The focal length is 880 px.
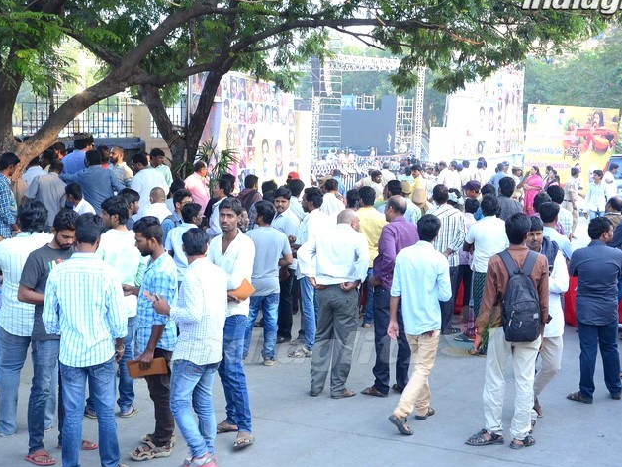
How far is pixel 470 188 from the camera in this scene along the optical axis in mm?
11697

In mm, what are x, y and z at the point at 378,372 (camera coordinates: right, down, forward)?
(630, 1301, 8219)

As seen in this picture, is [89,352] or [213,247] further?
[213,247]

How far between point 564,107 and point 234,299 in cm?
2721

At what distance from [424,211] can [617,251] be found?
5.00 m

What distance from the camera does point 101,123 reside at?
19.5 meters

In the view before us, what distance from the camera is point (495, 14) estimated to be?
1304 centimetres

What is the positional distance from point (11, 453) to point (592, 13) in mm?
10425

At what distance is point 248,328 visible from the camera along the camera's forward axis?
8772mm

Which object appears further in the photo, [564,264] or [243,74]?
[243,74]

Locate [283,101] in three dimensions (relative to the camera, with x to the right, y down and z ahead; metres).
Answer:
(-0.67, -3.19, 21.23)

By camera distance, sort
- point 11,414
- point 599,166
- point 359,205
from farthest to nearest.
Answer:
1. point 599,166
2. point 359,205
3. point 11,414

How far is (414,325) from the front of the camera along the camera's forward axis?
733cm

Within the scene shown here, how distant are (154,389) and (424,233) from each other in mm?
2532

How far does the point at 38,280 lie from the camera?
6.41 meters

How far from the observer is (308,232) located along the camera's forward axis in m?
10.1

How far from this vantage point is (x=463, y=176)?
21.3 metres

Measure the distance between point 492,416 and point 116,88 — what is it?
25.3 feet

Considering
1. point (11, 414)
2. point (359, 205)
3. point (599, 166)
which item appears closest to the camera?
point (11, 414)

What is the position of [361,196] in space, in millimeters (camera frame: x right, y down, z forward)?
(548, -403, 9522)

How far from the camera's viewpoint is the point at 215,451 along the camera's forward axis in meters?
6.74

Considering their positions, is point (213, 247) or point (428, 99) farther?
point (428, 99)

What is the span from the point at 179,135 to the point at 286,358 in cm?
764
